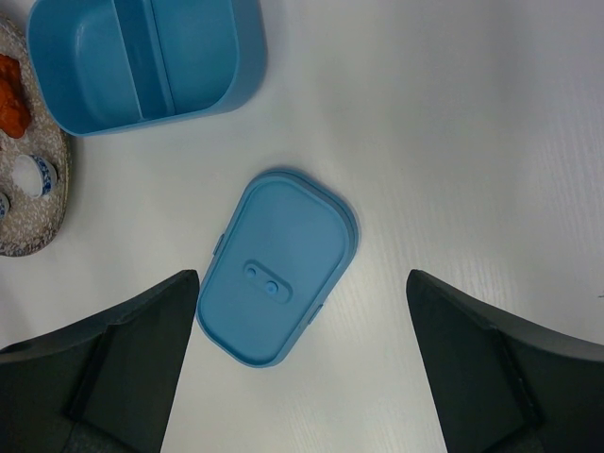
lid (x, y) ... 278,278
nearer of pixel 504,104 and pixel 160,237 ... pixel 504,104
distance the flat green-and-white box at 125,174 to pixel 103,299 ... flat green-and-white box not found
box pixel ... 142,57
